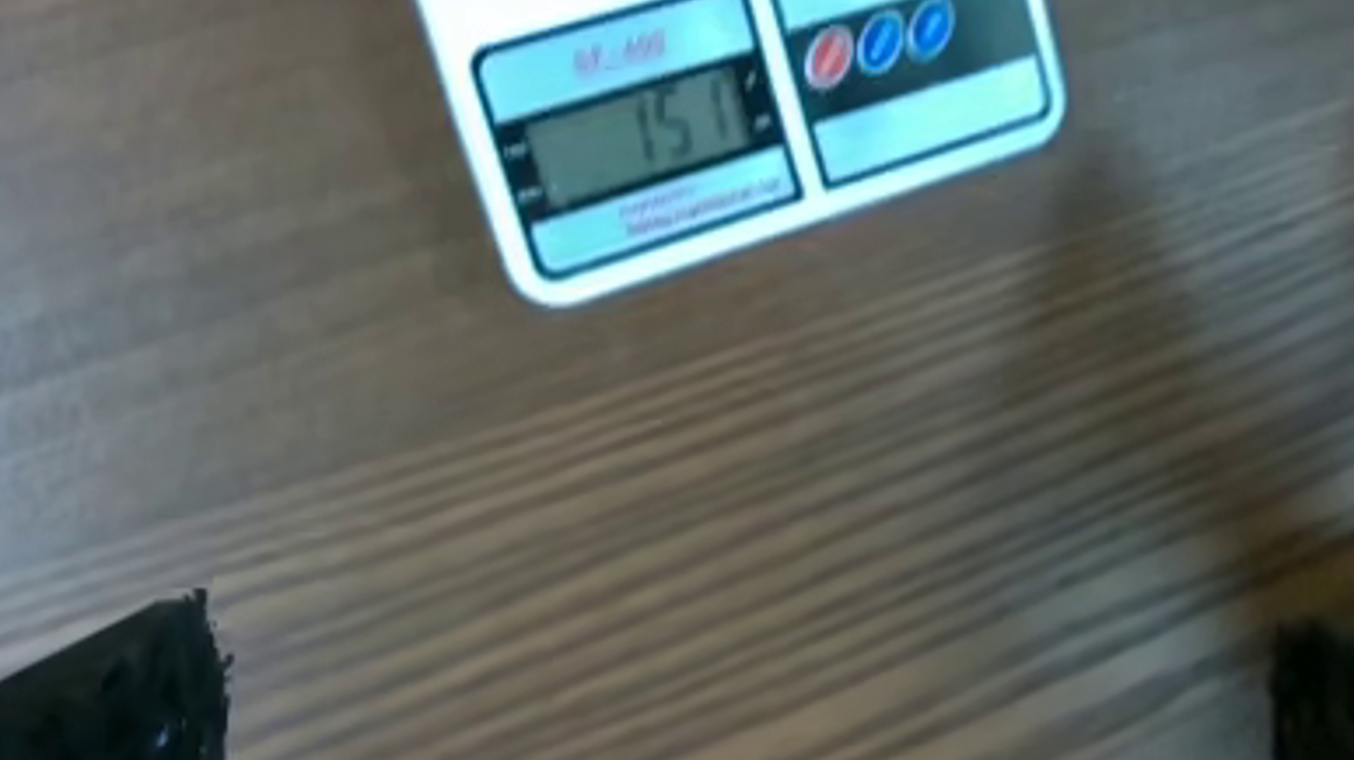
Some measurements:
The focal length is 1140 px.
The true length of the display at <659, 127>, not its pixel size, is 5.0 cm.
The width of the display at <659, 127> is 2.0 cm.
